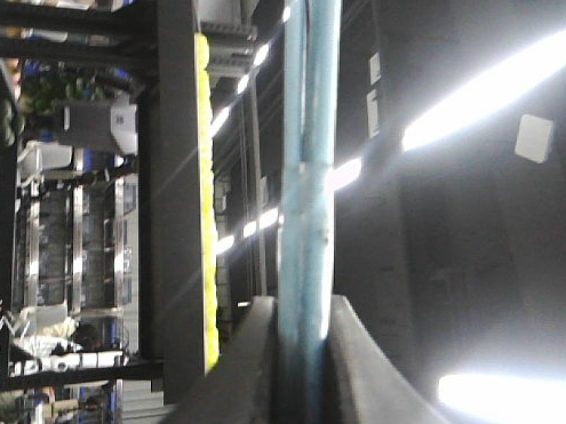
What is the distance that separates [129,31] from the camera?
1943 mm

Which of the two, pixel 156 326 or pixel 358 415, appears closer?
pixel 358 415

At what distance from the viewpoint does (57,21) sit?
1.898m

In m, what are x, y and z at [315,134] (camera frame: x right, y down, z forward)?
(0.006, -0.016, 0.113)

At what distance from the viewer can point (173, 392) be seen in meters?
1.475

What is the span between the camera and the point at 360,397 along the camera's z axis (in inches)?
3.24

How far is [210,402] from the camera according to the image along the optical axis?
7.9cm

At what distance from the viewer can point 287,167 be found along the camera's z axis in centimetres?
11.0

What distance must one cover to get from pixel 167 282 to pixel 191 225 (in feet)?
0.532

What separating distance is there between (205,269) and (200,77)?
21.31 inches

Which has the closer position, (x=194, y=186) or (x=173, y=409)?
(x=173, y=409)

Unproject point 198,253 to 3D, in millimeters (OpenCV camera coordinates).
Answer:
(-226, 110, 1522)

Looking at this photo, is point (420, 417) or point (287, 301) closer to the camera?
point (420, 417)

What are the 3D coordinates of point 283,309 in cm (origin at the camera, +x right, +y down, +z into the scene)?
(0.0, 1.9, 11.1)

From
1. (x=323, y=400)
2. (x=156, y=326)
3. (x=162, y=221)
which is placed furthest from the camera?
(x=156, y=326)

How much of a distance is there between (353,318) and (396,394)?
2.6cm

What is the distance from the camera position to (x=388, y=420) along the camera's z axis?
0.076 meters

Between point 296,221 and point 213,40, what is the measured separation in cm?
208.3

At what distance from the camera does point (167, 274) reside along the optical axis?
1.508 metres

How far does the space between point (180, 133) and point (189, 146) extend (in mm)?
46

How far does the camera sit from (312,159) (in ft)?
0.368

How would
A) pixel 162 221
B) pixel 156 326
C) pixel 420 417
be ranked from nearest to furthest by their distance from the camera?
pixel 420 417
pixel 162 221
pixel 156 326
